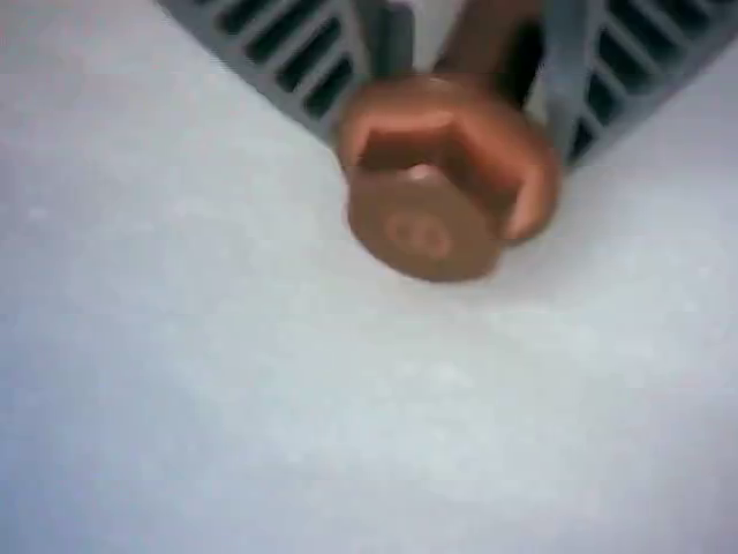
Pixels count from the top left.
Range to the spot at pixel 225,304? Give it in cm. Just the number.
14.8
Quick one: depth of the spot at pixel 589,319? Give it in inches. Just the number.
5.5
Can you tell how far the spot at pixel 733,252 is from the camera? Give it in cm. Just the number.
12.8
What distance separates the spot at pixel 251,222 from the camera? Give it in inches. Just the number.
5.4
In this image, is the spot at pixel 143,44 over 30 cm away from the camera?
No.
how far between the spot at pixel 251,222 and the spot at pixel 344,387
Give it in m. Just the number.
0.055
